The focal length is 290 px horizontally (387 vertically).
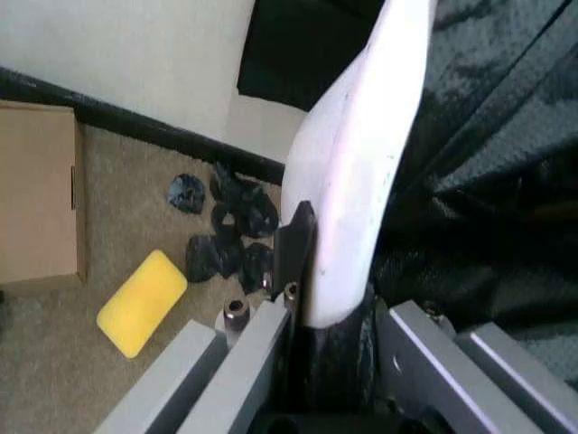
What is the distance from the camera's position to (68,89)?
430 millimetres

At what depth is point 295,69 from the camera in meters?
0.34

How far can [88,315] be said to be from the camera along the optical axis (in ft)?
1.34

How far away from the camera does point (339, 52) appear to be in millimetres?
322

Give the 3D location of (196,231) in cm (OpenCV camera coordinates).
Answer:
(-15.7, 1.6, 50.8)

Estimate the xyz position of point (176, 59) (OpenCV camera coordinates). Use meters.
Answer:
(-0.142, -0.154, 0.375)

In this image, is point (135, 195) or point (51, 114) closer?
point (51, 114)

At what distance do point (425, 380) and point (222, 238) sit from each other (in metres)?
0.48

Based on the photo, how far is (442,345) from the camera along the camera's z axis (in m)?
0.07

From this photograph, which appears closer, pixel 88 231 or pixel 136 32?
pixel 136 32

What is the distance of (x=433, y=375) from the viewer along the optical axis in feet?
0.22

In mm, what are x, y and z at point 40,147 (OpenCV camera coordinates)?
(-333, -72, 391)

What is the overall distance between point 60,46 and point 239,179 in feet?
0.98

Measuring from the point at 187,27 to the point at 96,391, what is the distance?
371mm

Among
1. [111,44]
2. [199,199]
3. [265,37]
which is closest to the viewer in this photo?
[265,37]

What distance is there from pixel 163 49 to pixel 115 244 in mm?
234

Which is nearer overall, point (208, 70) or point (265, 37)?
point (265, 37)

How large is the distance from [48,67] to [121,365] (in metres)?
0.32

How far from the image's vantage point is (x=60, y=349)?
0.39 meters

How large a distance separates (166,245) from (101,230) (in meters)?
0.10

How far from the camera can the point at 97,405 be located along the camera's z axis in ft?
1.26

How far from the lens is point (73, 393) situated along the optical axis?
1.241 feet

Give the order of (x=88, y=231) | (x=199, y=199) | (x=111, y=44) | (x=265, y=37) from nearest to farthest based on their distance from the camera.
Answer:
(x=265, y=37)
(x=111, y=44)
(x=88, y=231)
(x=199, y=199)
